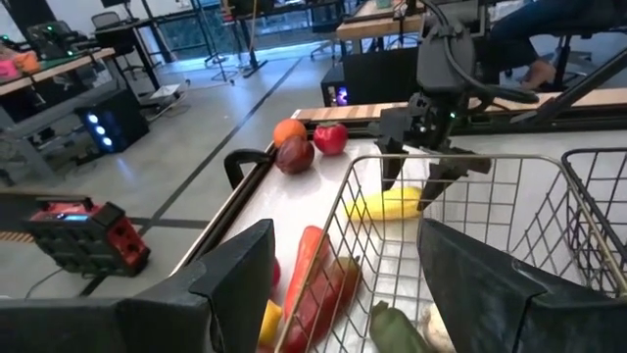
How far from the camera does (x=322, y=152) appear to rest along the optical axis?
2.124 feet

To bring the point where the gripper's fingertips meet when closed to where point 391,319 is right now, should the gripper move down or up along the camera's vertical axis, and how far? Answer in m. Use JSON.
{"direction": "down", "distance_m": 0.117}

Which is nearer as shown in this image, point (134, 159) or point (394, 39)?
point (394, 39)

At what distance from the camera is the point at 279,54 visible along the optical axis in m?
5.08

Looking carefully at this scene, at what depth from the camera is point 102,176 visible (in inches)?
107.14

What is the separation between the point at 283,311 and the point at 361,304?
0.09 meters

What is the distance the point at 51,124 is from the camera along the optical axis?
2746mm

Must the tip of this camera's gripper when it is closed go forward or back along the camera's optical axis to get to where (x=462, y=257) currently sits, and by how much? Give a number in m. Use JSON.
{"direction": "back", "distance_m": 0.032}

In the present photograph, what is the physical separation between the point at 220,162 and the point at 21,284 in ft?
4.59

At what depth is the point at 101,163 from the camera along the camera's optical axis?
2959mm

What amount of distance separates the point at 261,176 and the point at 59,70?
3.11 metres

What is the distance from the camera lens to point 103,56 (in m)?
3.13

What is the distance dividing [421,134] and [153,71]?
15.698 feet

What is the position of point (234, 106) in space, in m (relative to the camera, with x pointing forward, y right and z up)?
(3.606, -0.935, 0.834)

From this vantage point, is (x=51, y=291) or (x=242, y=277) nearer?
(x=242, y=277)

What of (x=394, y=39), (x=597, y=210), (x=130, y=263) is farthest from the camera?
(x=394, y=39)

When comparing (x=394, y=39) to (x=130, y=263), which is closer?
(x=130, y=263)

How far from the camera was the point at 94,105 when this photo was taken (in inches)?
112.72

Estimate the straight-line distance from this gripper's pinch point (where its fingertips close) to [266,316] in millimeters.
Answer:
262

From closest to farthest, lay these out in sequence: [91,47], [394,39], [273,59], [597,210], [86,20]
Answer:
[597,210]
[394,39]
[91,47]
[86,20]
[273,59]

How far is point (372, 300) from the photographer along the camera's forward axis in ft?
1.21

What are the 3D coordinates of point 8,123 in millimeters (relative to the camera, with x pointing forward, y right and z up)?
(2444, -2398, 440)

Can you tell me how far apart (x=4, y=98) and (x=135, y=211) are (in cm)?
152.8

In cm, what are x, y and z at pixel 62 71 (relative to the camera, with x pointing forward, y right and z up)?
(273.4, -221.8, 94.6)

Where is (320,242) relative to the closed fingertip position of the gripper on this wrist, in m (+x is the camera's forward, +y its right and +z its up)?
(0.179, -0.006, -0.038)

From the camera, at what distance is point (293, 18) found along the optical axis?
476.6 centimetres

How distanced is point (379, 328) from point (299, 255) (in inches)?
5.48
